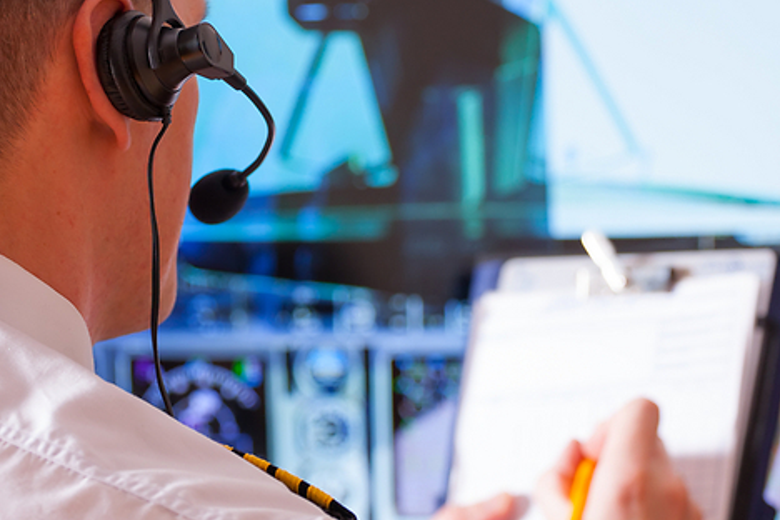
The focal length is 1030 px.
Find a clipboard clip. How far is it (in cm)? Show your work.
Pixel: (619, 272)
Edge pixels: (580, 244), (674, 285)
Apparent size = √((674 − 580)² + (285 − 244)²) = 103 px
Actual size ≈ 6.7 cm
Distance = focal length × actual size / apparent size = 1030 × 6.7 / 103 = 67.0 cm
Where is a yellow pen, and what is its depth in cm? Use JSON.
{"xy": [577, 504], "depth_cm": 56.3}
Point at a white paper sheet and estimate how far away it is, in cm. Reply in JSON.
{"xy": [565, 400], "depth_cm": 64.7}
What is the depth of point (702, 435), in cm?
58.7
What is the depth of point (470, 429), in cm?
68.7
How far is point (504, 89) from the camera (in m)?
0.808
